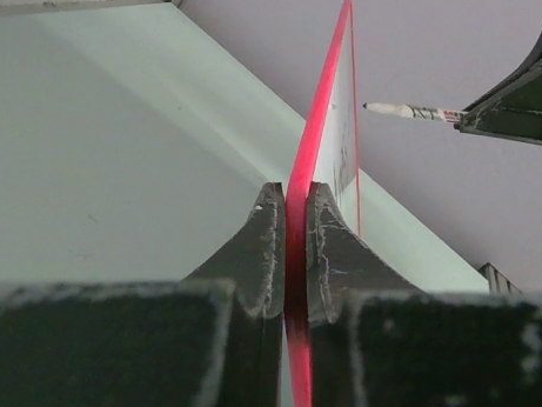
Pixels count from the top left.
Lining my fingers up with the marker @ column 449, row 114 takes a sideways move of 0.116 metres right.
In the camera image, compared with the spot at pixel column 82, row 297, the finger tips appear higher.
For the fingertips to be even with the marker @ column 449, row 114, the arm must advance 0.186 metres.
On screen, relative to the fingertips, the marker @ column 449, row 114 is higher.
